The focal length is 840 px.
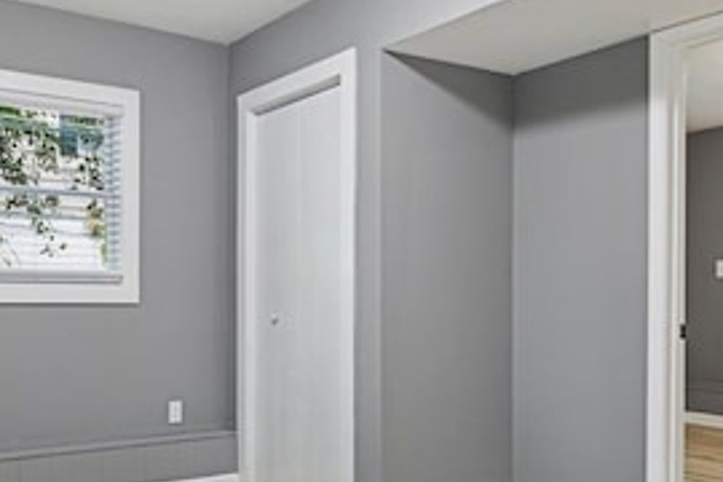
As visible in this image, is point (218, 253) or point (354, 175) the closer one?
point (354, 175)

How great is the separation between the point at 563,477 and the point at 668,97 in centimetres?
171

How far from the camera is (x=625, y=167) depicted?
3727 mm

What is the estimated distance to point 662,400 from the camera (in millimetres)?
3493

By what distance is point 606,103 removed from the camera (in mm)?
3824

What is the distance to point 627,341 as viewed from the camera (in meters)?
3.65

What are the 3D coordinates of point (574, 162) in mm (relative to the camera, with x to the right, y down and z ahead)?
(944, -346, 3949)

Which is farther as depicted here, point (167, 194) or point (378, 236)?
point (167, 194)

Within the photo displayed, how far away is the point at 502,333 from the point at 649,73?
1329 mm

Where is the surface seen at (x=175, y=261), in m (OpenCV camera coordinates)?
(-1.05, 0.12, 4.60)

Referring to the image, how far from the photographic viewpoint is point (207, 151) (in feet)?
15.6

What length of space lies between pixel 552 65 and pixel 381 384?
1.68m

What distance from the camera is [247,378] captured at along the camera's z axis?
14.9 ft

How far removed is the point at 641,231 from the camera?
3630mm

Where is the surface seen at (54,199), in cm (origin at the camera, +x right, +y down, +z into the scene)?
(-160, -21, 423)

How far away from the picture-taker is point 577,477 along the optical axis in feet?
12.5

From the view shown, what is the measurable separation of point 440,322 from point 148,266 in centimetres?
166

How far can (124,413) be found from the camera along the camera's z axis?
4.34m

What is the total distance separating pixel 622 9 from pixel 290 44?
66.7 inches

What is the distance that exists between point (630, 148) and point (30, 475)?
3119mm
